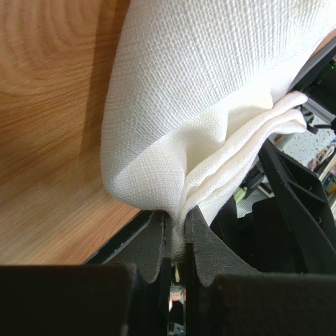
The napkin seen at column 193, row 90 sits 7.4 centimeters from the gripper's fingertips.
